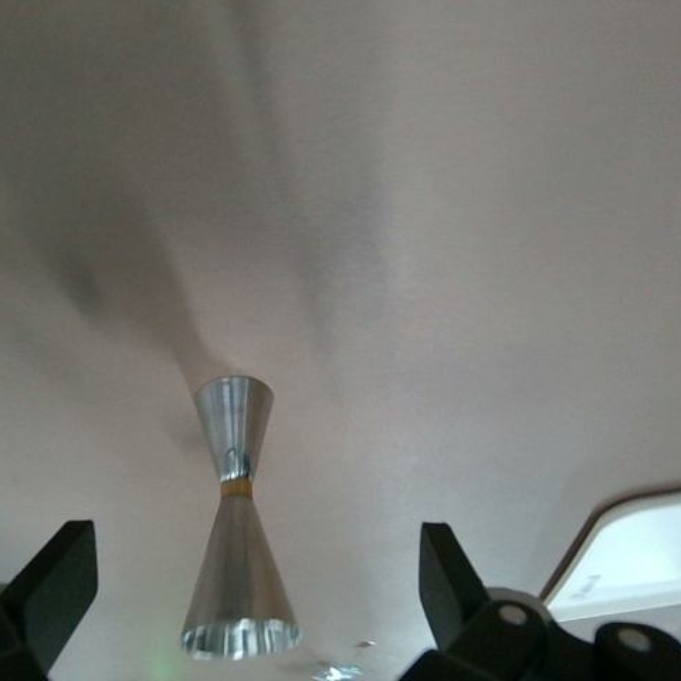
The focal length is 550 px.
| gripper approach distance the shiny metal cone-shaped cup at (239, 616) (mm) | 29 |
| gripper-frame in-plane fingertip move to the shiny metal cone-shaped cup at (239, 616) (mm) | 9 to the left, 38 down |
